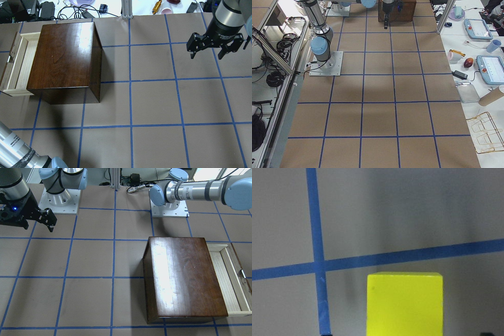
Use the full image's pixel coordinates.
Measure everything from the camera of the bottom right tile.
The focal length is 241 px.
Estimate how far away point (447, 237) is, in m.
0.216
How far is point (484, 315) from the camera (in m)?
0.211
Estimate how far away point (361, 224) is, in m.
0.229
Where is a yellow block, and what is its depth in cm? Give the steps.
Location: (405, 313)
Edges: (367, 314), (443, 315)
Apparent size = sqrt((443 - 367)^2 + (315 - 314)^2) = 76 px
Physical size ≈ 5.3 cm
Distance from the camera = focal length * physical size / apparent size = 241 * 5.3 / 76 = 16.8 cm
